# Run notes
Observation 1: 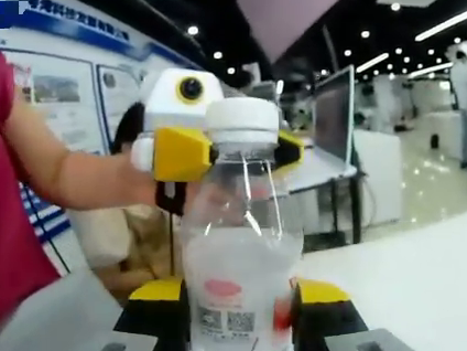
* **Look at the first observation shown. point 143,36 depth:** 8.1 ft
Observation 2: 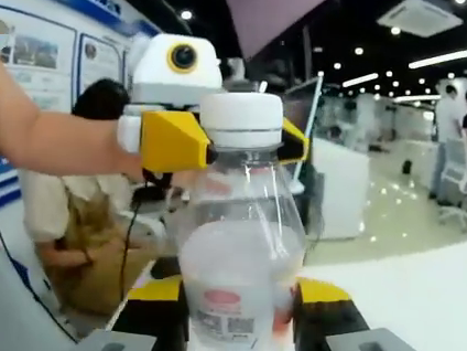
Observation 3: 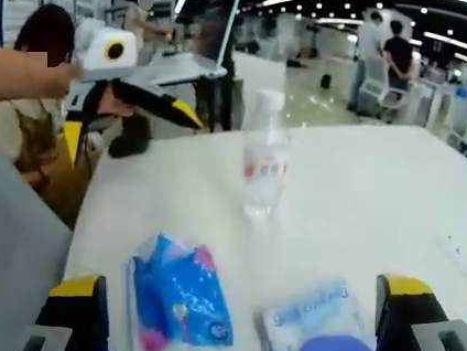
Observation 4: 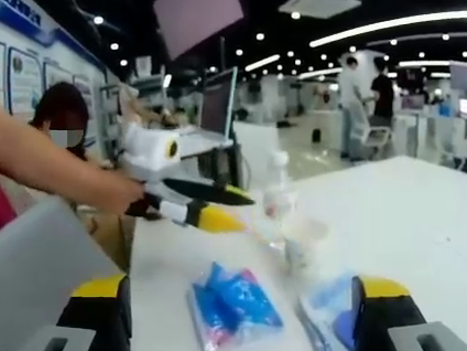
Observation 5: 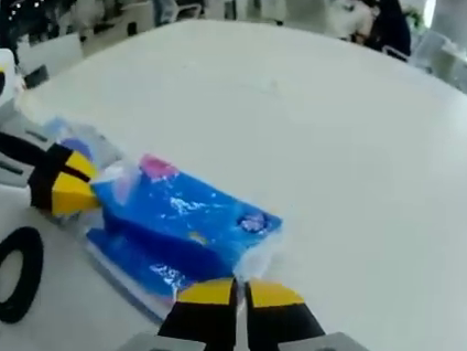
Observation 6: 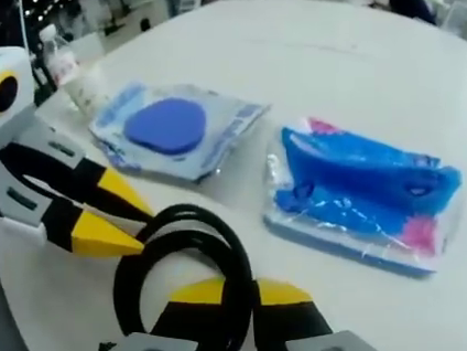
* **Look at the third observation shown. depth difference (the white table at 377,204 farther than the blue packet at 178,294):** 0.5 ft
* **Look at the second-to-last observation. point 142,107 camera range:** 1.1 ft
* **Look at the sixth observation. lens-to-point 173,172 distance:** 0.6 ft
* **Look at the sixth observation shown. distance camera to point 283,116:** 0.8 ft
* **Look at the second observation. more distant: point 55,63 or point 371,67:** Point 371,67
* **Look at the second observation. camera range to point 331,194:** 6.1 ft
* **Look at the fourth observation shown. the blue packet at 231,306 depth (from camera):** 0.8 ft
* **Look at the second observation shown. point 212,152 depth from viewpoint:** 0.3 ft
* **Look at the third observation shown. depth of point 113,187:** 1.3 ft
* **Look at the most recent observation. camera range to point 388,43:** 1.2 ft
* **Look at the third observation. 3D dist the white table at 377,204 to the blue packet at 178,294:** 1.2 ft
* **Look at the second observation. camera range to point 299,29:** 1.4 ft
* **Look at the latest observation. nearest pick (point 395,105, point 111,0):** Point 395,105
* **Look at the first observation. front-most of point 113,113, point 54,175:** Point 54,175
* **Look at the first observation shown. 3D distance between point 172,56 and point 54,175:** 12.1 ft
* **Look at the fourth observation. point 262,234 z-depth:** 1.6 ft
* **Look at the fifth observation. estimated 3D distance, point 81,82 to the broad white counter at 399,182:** 2.2 ft
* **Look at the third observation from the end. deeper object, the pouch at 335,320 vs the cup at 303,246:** The cup
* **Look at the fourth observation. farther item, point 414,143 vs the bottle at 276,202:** Point 414,143
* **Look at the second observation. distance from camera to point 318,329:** 0.2 ft
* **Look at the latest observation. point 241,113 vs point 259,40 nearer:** Point 241,113
